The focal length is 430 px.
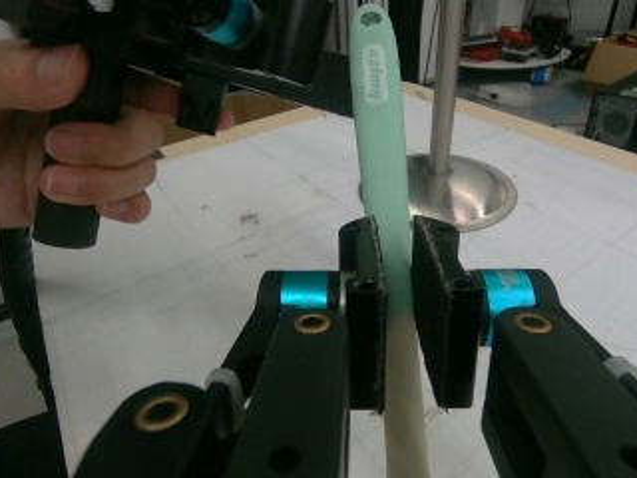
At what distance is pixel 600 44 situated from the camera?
2300 mm

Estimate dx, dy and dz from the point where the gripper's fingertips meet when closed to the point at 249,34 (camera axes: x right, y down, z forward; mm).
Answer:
(-37, -65, 15)

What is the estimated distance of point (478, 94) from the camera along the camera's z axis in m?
2.606

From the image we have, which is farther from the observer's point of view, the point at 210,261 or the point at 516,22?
the point at 516,22

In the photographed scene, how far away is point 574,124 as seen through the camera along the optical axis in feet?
6.947

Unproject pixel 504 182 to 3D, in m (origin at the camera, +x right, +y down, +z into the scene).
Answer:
(0.178, -0.054, 0.401)

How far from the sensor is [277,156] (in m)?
0.506

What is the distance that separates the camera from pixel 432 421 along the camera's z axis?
22.0cm

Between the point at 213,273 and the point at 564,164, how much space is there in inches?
14.33

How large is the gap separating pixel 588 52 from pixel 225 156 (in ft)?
10.302

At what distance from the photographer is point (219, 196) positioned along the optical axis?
1.434 ft

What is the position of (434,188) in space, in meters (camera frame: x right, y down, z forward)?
(0.105, -0.046, 0.384)

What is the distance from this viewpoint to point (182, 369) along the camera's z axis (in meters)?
0.266

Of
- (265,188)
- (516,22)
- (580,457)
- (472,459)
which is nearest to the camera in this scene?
(580,457)

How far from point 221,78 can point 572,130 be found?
232.4 centimetres

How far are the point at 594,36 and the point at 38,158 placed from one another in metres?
3.691

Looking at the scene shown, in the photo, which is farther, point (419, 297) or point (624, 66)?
point (624, 66)

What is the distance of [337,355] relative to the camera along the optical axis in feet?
0.200

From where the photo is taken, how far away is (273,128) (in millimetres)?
585

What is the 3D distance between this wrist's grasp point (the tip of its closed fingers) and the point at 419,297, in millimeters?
22

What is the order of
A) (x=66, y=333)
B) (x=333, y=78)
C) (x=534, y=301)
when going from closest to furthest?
1. (x=534, y=301)
2. (x=333, y=78)
3. (x=66, y=333)

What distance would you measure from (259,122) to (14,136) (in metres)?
0.426

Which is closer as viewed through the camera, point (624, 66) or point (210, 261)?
point (210, 261)

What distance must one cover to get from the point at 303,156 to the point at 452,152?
16.9 cm

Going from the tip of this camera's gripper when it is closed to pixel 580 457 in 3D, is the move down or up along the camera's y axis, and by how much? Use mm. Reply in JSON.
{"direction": "down", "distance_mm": 17}

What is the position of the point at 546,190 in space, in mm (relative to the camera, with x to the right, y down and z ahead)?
(215, -46, 393)

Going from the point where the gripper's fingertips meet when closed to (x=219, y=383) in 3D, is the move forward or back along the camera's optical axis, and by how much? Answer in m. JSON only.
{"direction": "back", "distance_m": 0.051}
